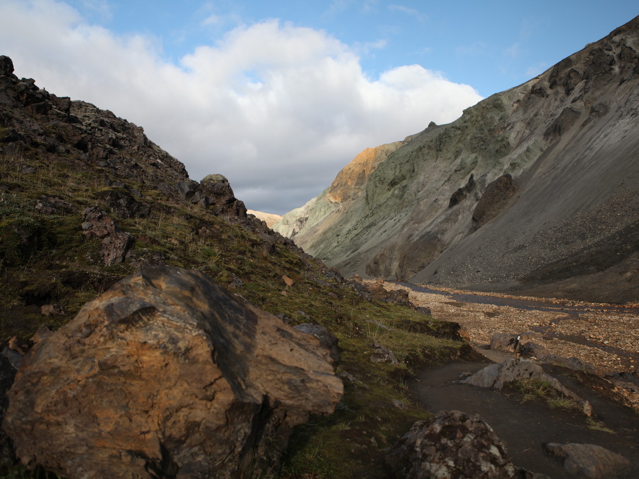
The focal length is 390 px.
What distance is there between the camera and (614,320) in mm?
18620

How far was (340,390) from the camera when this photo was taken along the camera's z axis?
4166mm

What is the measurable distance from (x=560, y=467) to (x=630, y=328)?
15378mm

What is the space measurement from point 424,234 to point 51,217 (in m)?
62.2

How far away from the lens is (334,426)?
18.0 ft

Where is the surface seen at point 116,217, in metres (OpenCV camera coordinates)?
(-5.63, -0.62, 11.10)

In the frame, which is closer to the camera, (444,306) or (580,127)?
(444,306)

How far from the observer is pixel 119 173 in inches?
656

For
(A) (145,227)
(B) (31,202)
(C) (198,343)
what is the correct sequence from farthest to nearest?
1. (A) (145,227)
2. (B) (31,202)
3. (C) (198,343)

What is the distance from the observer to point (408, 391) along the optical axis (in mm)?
7830

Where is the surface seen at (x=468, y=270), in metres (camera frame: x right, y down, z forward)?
(17.42, 3.60, 44.79)

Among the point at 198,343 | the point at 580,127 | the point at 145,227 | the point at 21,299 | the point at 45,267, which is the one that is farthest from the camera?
the point at 580,127

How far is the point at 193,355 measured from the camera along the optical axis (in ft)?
11.6

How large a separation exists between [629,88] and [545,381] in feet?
199

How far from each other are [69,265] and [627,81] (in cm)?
6823

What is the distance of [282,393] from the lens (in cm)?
403

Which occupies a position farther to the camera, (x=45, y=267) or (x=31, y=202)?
(x=31, y=202)

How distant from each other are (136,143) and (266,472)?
1085 inches

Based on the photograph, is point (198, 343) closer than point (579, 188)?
Yes

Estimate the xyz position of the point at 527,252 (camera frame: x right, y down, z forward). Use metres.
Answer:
(21.11, 1.37, 38.77)

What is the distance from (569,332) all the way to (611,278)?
13110 mm

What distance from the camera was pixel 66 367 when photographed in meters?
3.53

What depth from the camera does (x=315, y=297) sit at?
12.8 m
